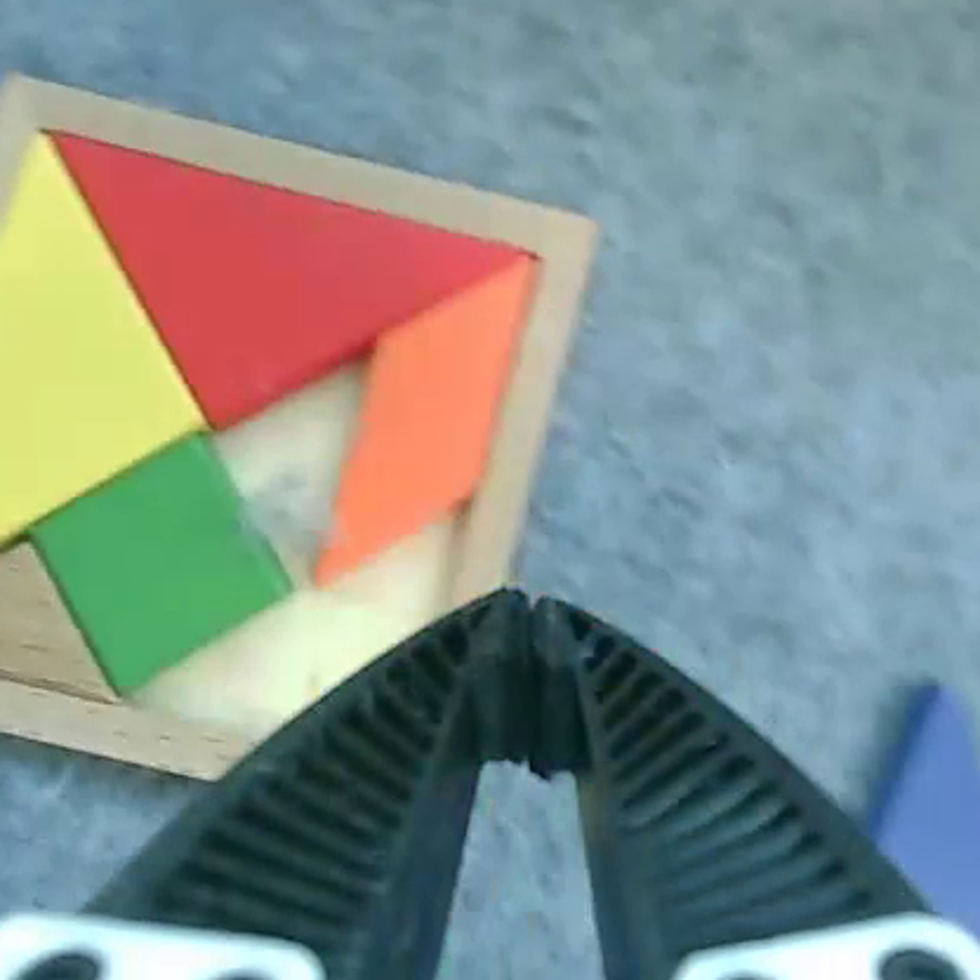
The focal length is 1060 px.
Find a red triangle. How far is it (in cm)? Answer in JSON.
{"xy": [269, 286], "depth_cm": 20.5}
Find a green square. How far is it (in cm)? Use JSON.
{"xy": [159, 564], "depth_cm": 19.6}
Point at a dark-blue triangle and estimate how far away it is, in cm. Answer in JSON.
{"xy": [934, 816], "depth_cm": 20.0}
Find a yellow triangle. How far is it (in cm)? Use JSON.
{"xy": [60, 392], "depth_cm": 20.0}
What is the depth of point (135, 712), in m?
0.193
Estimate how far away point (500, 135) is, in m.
0.223
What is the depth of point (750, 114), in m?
0.227
